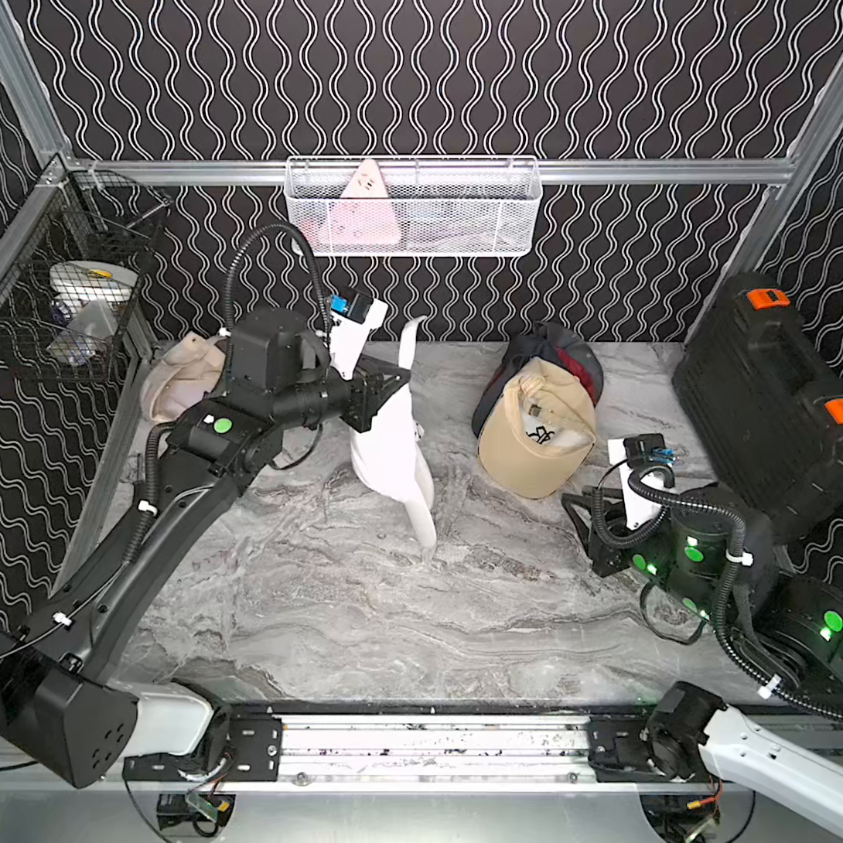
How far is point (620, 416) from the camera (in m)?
1.119
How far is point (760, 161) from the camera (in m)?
0.944
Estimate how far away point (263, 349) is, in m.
0.510
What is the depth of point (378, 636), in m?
0.856
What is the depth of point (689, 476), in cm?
103.4
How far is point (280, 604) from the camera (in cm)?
88.6
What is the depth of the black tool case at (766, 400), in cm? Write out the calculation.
Edge pixels: (705, 440), (827, 360)
Actual span ≈ 24.5 cm
Span in pixels = sqrt((827 - 705)^2 + (440 - 360)^2) = 146 px
Focal length ≈ 580 px
Distance = focal length * actual span / span in pixels = 580 * 24.5 / 146 = 97.3 cm
